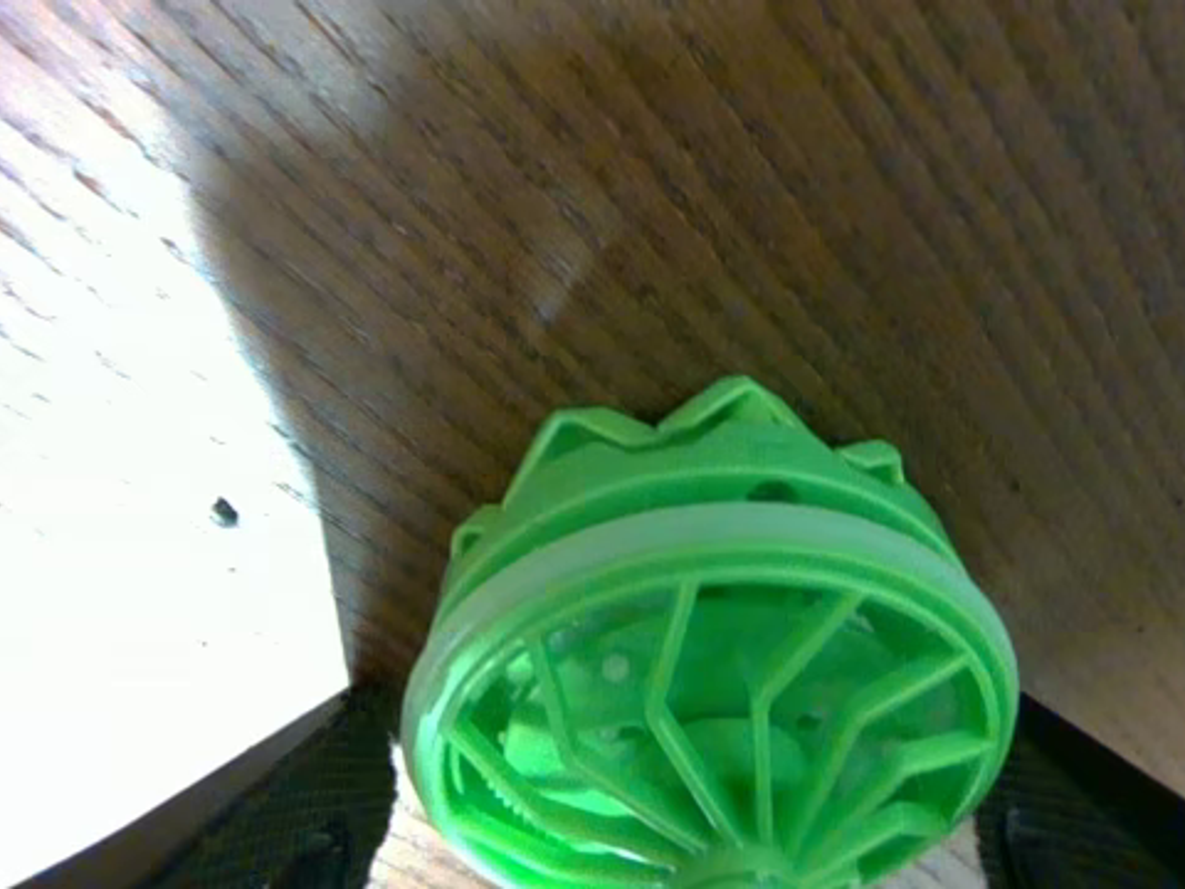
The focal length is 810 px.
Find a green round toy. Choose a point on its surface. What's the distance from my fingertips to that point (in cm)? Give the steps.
Where the fingertips would meet: at (661, 730), depth: about 9.5 cm
Green round toy: at (709, 692), depth: about 6.0 cm
Forward = object depth - fingertip depth = 6.0 - 9.5 = -3.5 cm
Right of the fingertips: about 0.4 cm
Down from the fingertips: about -1.5 cm
Distance = sqrt(forward^2 + right^2 + down^2) = sqrt((-3.5)^2 + 0.4^2 + (-1.5)^2) = 3.8 cm
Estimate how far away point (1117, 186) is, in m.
0.07
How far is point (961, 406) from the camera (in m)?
0.08
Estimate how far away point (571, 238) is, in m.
0.07
